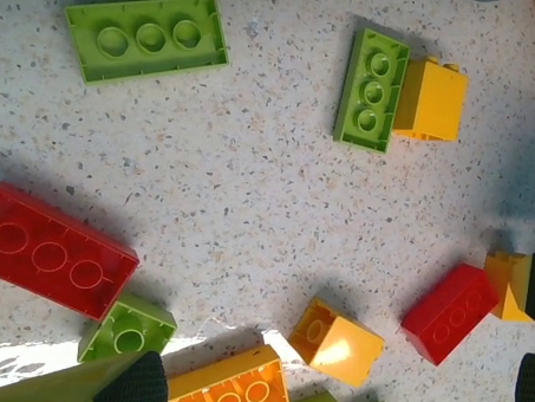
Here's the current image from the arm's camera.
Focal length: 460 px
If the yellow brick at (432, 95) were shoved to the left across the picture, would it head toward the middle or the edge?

the middle

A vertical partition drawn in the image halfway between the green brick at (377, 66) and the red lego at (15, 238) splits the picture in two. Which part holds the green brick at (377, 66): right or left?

right

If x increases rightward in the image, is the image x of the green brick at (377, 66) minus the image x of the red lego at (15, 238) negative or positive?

positive

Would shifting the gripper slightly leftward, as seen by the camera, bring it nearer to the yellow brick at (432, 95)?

no

